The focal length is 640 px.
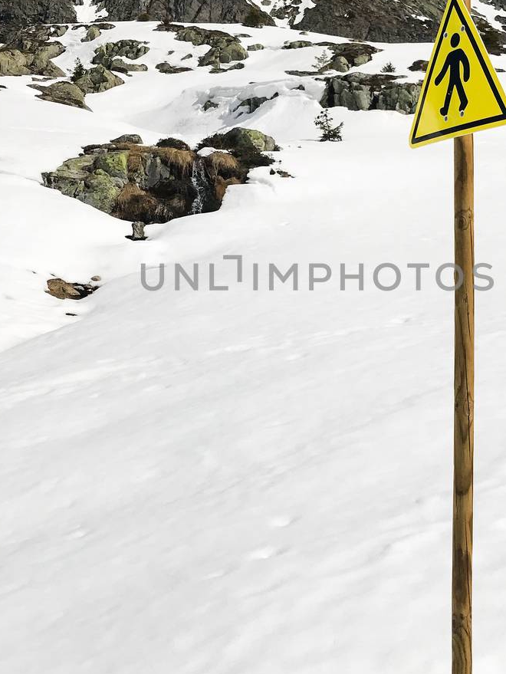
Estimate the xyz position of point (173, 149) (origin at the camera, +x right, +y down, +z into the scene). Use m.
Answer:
(-3.30, -7.81, 26.56)

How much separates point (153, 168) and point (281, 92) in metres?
17.9

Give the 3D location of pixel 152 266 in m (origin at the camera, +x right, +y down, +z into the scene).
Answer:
(-2.67, -1.92, 17.50)

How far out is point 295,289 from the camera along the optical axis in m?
13.6

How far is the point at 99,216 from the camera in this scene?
21160 mm

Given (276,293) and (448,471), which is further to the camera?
(276,293)

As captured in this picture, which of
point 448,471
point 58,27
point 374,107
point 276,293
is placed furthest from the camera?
point 58,27

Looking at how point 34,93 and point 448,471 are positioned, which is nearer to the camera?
point 448,471

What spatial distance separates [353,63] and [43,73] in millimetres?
25181

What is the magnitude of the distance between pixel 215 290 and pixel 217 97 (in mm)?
31590

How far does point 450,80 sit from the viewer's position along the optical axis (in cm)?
255

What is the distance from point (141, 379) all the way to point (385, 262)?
7.12 meters

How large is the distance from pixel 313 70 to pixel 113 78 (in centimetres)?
1579

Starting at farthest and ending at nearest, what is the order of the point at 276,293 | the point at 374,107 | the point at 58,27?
the point at 58,27 > the point at 374,107 > the point at 276,293

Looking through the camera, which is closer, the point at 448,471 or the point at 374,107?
the point at 448,471

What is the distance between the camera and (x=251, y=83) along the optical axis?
43.0 metres

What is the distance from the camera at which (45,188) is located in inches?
888

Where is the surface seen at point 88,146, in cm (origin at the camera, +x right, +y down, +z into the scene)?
(-679, -794, 2671)

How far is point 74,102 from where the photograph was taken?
41918 mm

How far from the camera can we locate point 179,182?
25.0 metres

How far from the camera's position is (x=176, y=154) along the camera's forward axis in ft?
84.8

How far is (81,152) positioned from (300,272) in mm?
15026

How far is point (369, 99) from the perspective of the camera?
122 feet
